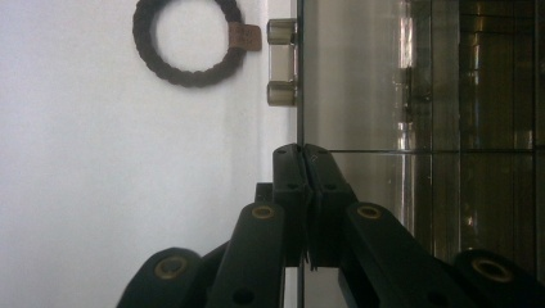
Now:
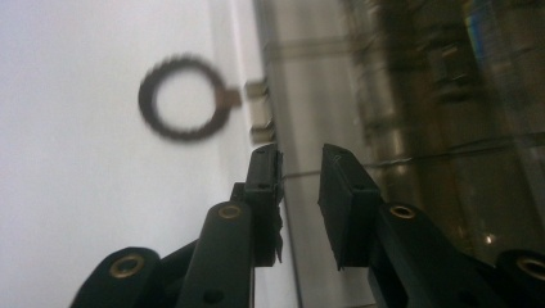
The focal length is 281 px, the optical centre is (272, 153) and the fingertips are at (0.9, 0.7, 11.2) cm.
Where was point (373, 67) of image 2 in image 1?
[435, 22]
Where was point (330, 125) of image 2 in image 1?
[366, 89]
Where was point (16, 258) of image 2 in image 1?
out of view
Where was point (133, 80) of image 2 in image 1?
out of view
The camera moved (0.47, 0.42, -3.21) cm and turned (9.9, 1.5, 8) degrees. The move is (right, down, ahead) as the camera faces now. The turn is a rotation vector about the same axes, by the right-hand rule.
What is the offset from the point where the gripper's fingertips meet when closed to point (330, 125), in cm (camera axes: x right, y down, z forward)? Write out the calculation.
In image 1: (366, 89)
Lens distortion: small
Without the rotation = (366, 89) rotated by (-9.9, -1.5, -8) degrees = (349, 127)
Parallax in x = 349 - 330 = 19 px
Pixels from centre = 349 - 272 = 77 px
Depth = (focal length · move right - pixels from centre · move ahead) / parallax = (281 · 0.47 - 77 · (-3.21)) / 19 = (132.07 - (-247.17)) / 19 = 379.24 / 19 = 20.0 cm
Right of the camera = (x - centre x) · depth / focal length = (330 - 272) · 20.0 / 281 = 4.1 cm
Down from the camera = (y - centre y) · depth / focal length = (125 - 153) · 20.0 / 281 = -2.0 cm
From the fingertips = (right, down, depth) - fingertips = (4.1, -2.0, 20.0) - (0.9, 0.7, 11.2) = (3.2, -2.7, 8.8) cm
Would the fingertips close on that exact spot? no
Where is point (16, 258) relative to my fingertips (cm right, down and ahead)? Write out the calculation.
In image 1: out of view, so can't triangulate
Depth ≈ 16.0 cm
Right of the camera = (x - centre x) · depth / focal length = (16 - 272) · 16.0 / 281 = -14.6 cm
Down from the camera = (y - centre y) · depth / focal length = (258 - 153) · 16.0 / 281 = 6.0 cm
From the fingertips = (right, down, depth) - fingertips = (-14.6, 6.0, 16.0) - (0.9, 0.7, 11.2) = (-15.5, 5.3, 4.8) cm
Would the fingertips close on that exact spot? no
